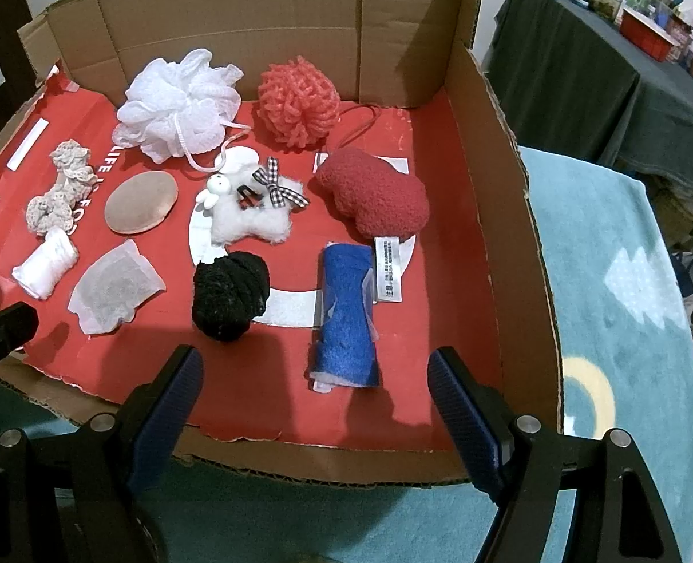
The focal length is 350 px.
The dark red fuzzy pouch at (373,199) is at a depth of 7.2 in.
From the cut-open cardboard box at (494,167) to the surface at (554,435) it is 5.0 in.
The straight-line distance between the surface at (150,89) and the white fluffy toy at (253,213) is 4.5 in.
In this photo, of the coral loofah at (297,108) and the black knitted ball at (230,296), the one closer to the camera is the black knitted ball.
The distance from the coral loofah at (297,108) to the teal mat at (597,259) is 9.1 in.
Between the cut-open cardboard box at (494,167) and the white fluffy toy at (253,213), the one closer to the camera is the cut-open cardboard box.
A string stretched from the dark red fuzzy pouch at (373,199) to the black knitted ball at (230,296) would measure 3.5 in.
